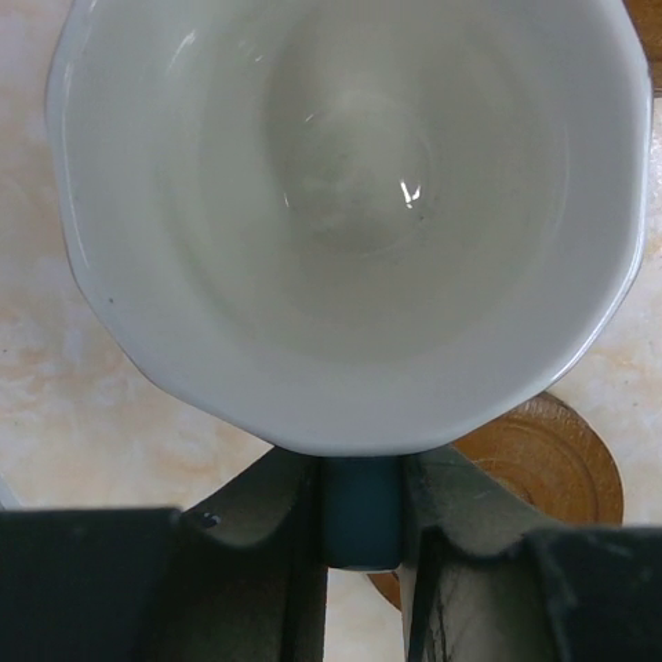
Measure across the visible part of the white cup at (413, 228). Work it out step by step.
Real span ≈ 7.9 cm
Endpoints: (65, 228), (642, 228)
Span in the image = 642 − 65 = 577 px
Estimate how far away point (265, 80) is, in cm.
9.2
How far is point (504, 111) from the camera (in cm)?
8.6
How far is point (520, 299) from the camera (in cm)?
8.8
